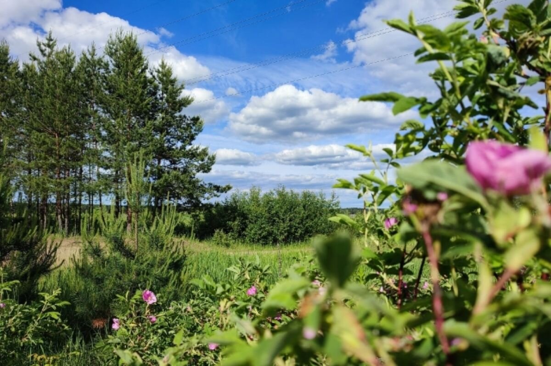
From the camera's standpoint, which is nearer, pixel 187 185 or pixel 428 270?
pixel 428 270

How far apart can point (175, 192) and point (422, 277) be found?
13.6 meters

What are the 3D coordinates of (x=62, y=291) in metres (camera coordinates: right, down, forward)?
(-2.82, 1.44, 5.22)

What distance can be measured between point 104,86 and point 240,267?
18569 millimetres

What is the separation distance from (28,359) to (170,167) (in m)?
14.8

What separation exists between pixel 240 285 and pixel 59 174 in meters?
18.7

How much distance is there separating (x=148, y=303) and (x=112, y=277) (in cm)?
193

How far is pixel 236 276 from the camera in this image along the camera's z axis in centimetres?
169

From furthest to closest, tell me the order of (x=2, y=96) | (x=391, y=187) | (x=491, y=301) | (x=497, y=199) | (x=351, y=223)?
(x=2, y=96) → (x=351, y=223) → (x=391, y=187) → (x=491, y=301) → (x=497, y=199)

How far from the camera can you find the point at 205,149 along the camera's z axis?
1738cm

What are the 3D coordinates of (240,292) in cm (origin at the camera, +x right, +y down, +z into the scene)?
(-14, 44, 159)

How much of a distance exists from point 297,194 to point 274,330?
55.2 ft

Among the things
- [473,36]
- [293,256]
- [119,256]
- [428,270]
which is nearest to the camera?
[473,36]

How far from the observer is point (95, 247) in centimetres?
452

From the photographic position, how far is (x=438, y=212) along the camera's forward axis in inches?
14.3

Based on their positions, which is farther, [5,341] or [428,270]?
[428,270]

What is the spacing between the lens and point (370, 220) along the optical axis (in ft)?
3.81

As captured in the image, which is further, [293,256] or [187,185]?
[187,185]

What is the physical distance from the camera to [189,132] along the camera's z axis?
1730cm

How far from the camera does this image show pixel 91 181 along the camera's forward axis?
1752cm

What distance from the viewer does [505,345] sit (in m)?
0.30

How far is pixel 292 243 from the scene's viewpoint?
16.3m

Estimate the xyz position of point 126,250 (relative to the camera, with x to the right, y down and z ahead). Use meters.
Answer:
(-1.64, 0.74, 4.36)
